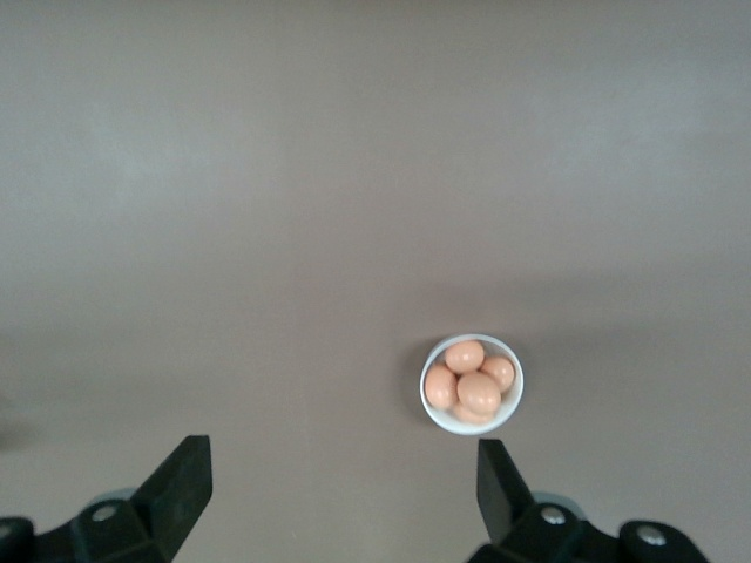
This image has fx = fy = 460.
**Question:** Based on this photo, does the end effector appear left of the brown egg at (x=441, y=395)?
**Answer:** Yes

**Question:** Which lateral direction decreases the gripper's distance from the bowl at (x=494, y=346)?
**Answer:** Right

